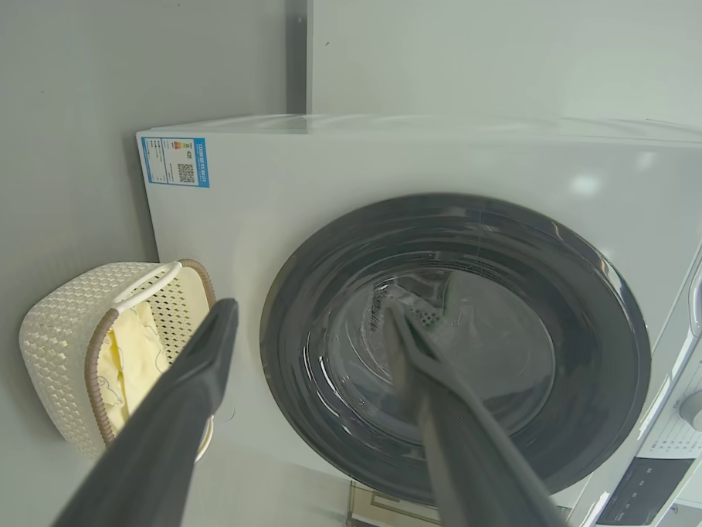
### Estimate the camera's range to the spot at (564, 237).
About 41.5 centimetres.

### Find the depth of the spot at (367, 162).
About 43.5 centimetres.

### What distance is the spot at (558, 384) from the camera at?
About 49.1 centimetres.

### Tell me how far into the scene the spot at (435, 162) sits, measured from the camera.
About 42.3 centimetres.

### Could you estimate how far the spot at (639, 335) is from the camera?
About 43.8 centimetres.

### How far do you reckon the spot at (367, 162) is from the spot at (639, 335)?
About 34.6 centimetres.

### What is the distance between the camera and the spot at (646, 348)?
About 44.2 centimetres.

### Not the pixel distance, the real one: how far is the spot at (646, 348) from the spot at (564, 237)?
About 15.8 centimetres.

